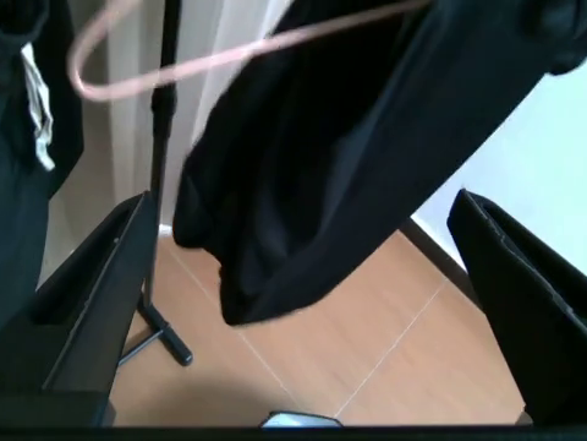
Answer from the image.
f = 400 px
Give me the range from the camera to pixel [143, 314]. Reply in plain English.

Roughly 1.18 m from the viewpoint.

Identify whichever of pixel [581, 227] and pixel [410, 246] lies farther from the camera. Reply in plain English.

Pixel [410, 246] is further.

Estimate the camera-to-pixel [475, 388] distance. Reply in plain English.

I'd estimate 1.39 m.

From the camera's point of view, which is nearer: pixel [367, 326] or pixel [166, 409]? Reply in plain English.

I'd say pixel [166, 409].

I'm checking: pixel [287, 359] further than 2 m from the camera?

No.

